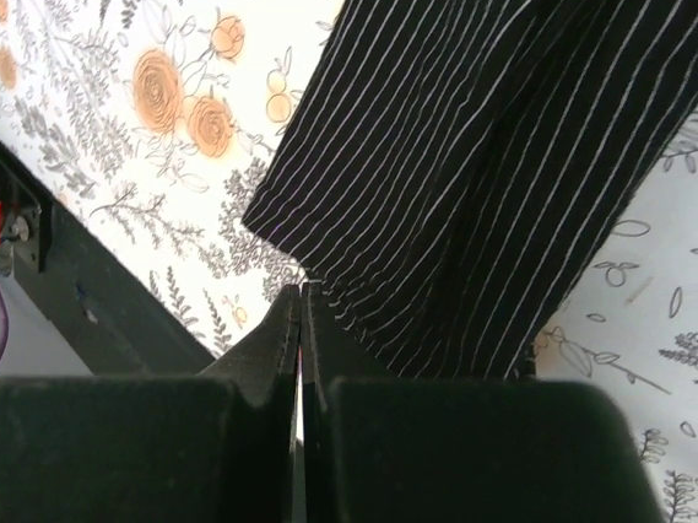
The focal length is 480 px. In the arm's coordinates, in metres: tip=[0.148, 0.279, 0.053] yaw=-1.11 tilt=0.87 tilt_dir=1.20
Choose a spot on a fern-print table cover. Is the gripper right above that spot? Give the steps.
Fern-print table cover: pixel (140, 65)
Spot straight below the gripper: (361, 267)
Offset right in the picture ≈ -0.136 m
Offset up in the picture ≈ 0.075 m
Picture right, in the arm's axes = (cos(yaw), sin(yaw)) = (cos(-1.11), sin(-1.11)) = (0.445, -0.896)
Picture up, in the arm's axes = (-sin(yaw), cos(yaw)) = (0.896, 0.445)
Move = offset right * picture right + offset up * picture up = -0.136 * (0.445, -0.896) + 0.075 * (0.896, 0.445) = (0.007, 0.155) m
New position = tip + move = (0.148, 0.279) + (0.007, 0.155) = (0.155, 0.434) m
Distance to move = sqrt(0.007^2 + 0.155^2) = 0.155 m
Lined up (within 0.02 m)? 0.155 >= 0.02, so no
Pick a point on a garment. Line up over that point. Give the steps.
Garment: pixel (506, 80)
Spot straight below the gripper: (361, 267)
Offset right in the picture ≈ 0.046 m
Offset up in the picture ≈ 0.064 m
Picture right, in the arm's axes = (cos(yaw), sin(yaw)) = (cos(-1.11), sin(-1.11)) = (0.445, -0.896)
Picture up, in the arm's axes = (-sin(yaw), cos(yaw)) = (0.896, 0.445)
Move = offset right * picture right + offset up * picture up = 0.046 * (0.445, -0.896) + 0.064 * (0.896, 0.445) = (0.078, -0.013) m
New position = tip + move = (0.148, 0.279) + (0.078, -0.013) = (0.226, 0.266) m
Distance to move = sqrt(0.078^2 + (-0.013)^2) = 0.079 m
Lined up before moving (within 0.02 m)? 0.079 >= 0.02, so no
